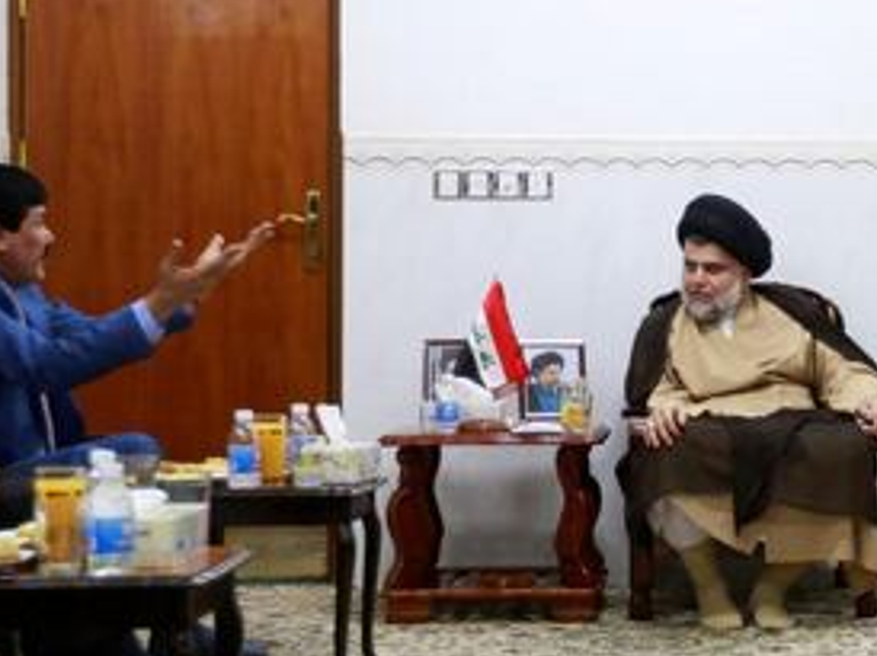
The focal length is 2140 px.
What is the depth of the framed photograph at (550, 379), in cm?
691.8
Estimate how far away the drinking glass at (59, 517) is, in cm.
335.9
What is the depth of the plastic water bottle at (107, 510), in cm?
333.8
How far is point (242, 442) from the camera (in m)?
4.863
